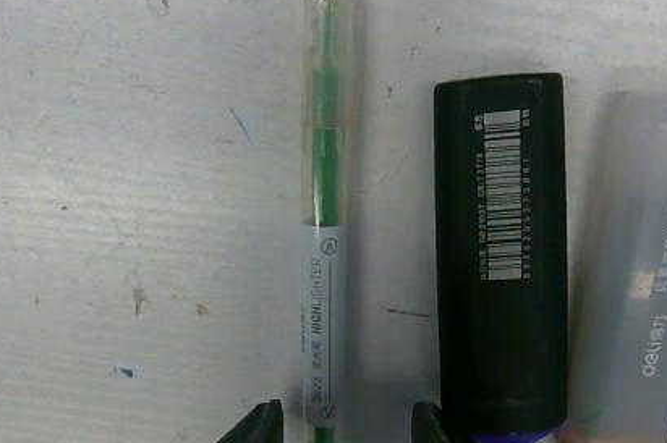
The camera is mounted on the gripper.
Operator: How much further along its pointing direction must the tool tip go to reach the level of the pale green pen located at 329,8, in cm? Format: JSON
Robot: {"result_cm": 4.0}
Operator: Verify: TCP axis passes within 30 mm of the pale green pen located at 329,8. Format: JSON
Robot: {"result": false}
